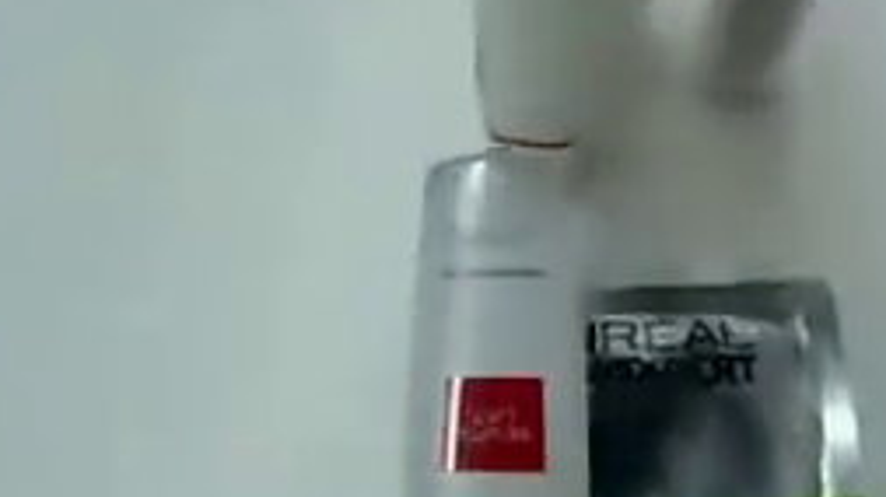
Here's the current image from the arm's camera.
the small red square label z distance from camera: 11.2 cm.
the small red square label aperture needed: 1.5 cm.
